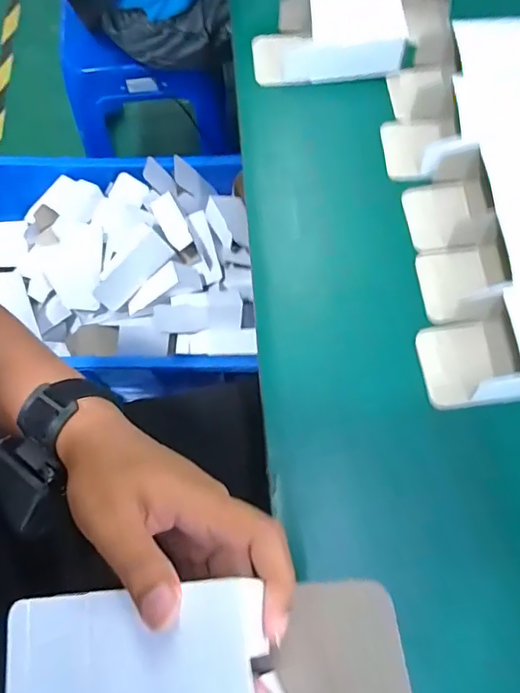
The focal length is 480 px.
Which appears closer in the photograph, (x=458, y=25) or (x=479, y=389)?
(x=479, y=389)

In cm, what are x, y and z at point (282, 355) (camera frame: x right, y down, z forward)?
(2.0, 0.6, 44.7)

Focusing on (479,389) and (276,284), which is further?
(276,284)

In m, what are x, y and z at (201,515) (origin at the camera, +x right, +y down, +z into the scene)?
(-0.030, 0.083, 0.247)

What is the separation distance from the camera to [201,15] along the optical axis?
73.0cm

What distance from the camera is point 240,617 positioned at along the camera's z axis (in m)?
0.221

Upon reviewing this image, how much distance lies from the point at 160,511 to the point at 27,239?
2.605ft

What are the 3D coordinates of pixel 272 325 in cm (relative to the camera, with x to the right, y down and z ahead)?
(1.0, -2.1, 43.9)

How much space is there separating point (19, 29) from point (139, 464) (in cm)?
183.1

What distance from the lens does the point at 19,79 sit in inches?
57.66

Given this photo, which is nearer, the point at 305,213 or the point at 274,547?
the point at 274,547

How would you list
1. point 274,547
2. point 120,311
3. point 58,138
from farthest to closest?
1. point 58,138
2. point 120,311
3. point 274,547

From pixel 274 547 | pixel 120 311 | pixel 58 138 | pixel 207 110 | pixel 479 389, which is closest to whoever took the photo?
pixel 274 547

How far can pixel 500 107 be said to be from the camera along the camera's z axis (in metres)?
0.424

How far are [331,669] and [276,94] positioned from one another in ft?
1.549

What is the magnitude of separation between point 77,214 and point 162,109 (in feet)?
2.324

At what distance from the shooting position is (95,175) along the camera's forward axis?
0.902 metres

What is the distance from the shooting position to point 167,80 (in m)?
0.877

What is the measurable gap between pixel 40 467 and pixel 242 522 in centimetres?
14.3

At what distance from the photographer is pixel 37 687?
250 millimetres

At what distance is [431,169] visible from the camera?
1.437ft

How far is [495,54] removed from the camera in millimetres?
435

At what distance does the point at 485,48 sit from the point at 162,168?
581mm
